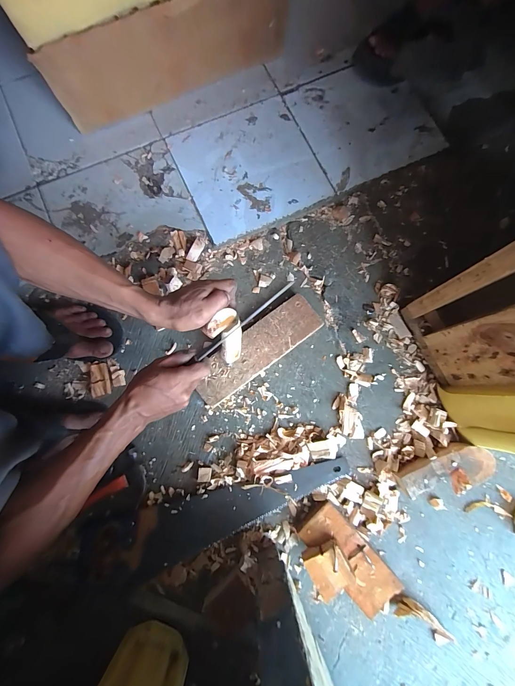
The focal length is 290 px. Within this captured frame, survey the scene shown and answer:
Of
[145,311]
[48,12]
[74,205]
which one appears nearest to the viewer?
[145,311]

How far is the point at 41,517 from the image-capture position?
329 millimetres

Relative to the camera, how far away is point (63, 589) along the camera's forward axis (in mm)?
486

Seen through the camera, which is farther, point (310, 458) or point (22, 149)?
point (22, 149)

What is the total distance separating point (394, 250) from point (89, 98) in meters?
0.70

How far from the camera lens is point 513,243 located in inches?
13.02

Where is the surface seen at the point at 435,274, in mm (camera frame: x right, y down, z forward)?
(379, -147, 612)

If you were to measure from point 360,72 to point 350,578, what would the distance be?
1.03 metres

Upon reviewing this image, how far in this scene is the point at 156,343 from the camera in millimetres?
584

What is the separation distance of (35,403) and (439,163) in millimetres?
977

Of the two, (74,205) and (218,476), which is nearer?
(218,476)

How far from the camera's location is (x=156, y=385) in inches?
15.81

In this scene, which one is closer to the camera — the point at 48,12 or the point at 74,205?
the point at 48,12

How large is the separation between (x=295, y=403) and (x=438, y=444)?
26.9 centimetres

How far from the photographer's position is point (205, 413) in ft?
1.83

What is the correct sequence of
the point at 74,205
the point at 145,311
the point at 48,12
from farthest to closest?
the point at 74,205
the point at 48,12
the point at 145,311

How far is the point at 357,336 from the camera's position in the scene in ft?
1.92

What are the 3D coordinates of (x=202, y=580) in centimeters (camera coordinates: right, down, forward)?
(-9.6, 41.4, 50.0)

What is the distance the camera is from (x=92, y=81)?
1.823 feet

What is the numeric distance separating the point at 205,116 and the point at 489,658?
117.7 centimetres

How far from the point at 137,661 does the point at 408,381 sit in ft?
2.09

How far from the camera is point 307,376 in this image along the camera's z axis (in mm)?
572

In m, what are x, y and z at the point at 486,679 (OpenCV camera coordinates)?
(0.380, 0.559, 0.476)
